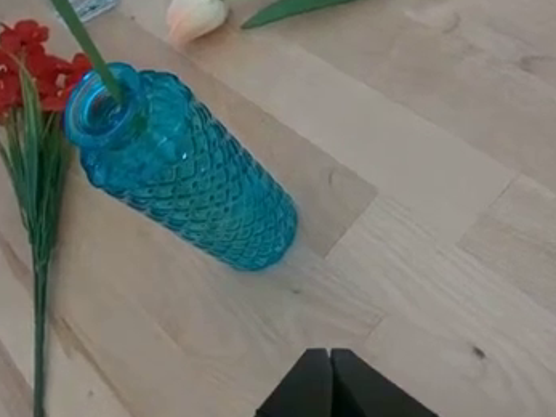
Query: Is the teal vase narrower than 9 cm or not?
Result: yep
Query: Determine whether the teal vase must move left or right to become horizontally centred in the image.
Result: right
